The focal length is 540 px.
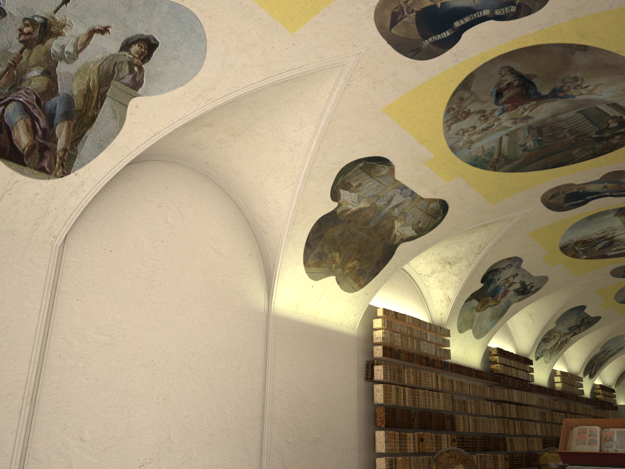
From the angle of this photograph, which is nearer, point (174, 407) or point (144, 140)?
point (144, 140)

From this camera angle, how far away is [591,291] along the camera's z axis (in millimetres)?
21212

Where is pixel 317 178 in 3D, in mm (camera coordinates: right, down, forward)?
(91, -1324, 10746)

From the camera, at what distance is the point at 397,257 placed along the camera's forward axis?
13.9 metres

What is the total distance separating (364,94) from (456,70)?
1592mm

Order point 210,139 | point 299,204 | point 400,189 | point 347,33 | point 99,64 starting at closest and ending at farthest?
point 99,64, point 347,33, point 210,139, point 299,204, point 400,189

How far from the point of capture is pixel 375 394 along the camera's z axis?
531 inches

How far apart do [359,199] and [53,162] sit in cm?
619

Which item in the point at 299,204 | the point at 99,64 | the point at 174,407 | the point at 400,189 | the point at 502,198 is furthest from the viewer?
the point at 502,198

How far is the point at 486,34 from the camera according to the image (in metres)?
8.38

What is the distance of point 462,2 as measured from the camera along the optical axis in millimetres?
7782

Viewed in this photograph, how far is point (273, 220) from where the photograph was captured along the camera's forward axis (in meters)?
11.3

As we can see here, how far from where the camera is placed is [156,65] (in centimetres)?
775

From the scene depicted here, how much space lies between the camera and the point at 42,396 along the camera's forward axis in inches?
299

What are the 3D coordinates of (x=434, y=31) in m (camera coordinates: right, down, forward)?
(1.87, -3.28, 8.31)

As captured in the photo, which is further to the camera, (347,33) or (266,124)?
(266,124)

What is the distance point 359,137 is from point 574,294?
14706 millimetres

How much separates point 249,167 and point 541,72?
552cm

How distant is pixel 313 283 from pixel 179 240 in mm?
3523

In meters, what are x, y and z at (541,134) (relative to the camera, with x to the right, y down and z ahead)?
(4.68, -2.27, 11.05)

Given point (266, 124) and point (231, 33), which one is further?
point (266, 124)

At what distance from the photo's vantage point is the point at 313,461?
38.0 feet

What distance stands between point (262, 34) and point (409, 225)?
21.9 feet
